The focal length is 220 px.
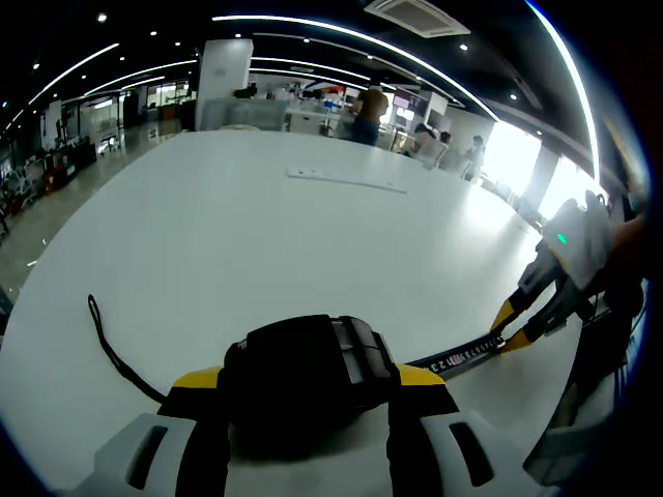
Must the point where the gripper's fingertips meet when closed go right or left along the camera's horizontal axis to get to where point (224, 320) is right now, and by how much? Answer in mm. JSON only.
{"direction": "left", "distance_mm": 81}

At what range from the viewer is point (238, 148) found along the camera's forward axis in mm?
541

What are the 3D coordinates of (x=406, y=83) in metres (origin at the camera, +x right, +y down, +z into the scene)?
(2.558, -5.241, 4.465)

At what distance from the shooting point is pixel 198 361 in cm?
13.2

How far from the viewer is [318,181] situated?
42.7cm

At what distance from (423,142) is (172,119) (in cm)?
542.7

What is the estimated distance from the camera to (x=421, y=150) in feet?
7.847

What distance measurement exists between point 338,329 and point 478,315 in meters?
0.251

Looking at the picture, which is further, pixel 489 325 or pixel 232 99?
pixel 232 99

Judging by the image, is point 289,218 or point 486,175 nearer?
point 289,218

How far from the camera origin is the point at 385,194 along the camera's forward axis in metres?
0.460

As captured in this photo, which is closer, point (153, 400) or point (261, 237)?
point (153, 400)

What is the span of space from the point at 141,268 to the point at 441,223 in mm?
523

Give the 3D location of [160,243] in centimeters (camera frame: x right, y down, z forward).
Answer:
(-18.7, -2.1, 20.9)

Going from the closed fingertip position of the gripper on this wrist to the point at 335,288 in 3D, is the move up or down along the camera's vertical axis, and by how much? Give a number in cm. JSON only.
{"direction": "up", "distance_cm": 3.2}

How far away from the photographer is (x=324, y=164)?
537 millimetres

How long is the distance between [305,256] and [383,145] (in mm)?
3562

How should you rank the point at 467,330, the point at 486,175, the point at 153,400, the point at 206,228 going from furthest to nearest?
the point at 486,175, the point at 206,228, the point at 467,330, the point at 153,400

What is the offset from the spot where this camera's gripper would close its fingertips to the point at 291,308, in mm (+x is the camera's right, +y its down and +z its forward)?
(-28, -18, 73)

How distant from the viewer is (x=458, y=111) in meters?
4.099

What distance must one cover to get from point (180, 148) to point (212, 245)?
52.5 cm

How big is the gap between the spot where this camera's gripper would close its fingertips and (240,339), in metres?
0.076

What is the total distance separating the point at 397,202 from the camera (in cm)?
43.9

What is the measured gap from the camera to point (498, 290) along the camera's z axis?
0.923ft

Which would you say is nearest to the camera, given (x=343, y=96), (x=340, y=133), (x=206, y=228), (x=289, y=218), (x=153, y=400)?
(x=153, y=400)

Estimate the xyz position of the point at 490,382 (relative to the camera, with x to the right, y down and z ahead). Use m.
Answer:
(0.181, 0.128, 0.153)

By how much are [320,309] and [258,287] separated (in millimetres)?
61
